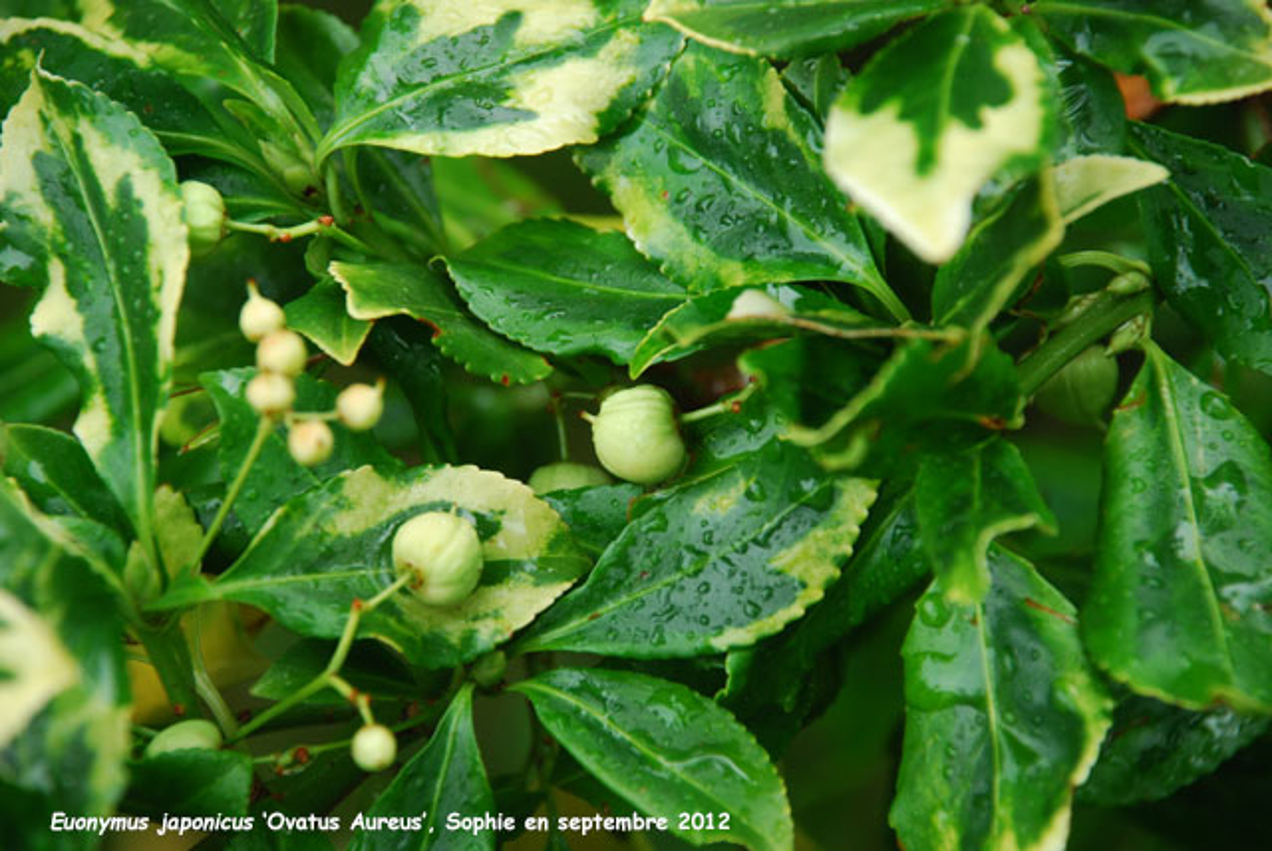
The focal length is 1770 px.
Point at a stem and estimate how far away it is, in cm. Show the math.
Location: (330, 665)
Endpoints: (231, 742), (408, 573)
Apparent size = √((408 − 231)² + (742 − 573)²) = 245 px
Real size ≈ 2.2 cm
Depth = focal length × real size / apparent size = 1770 × 2.2 / 245 = 15.9 cm
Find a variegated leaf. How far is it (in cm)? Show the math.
Location: (360, 563)
Endpoints: (158, 603), (583, 555)
Apparent size = √((583 − 158)² + (603 − 555)²) = 428 px
Real size ≈ 4.0 cm
Depth = focal length × real size / apparent size = 1770 × 4.0 / 428 = 16.5 cm
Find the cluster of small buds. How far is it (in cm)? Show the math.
Location: (283, 384)
Endpoints: (243, 305), (334, 448)
Apparent size = √((334 − 243)² + (448 − 305)²) = 169 px
Real size ≈ 1.5 cm
Depth = focal length × real size / apparent size = 1770 × 1.5 / 169 = 15.7 cm
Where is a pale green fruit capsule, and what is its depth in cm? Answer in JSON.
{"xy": [638, 434], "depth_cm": 17.5}
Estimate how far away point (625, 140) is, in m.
0.181
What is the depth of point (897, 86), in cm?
14.9
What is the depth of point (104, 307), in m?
0.169
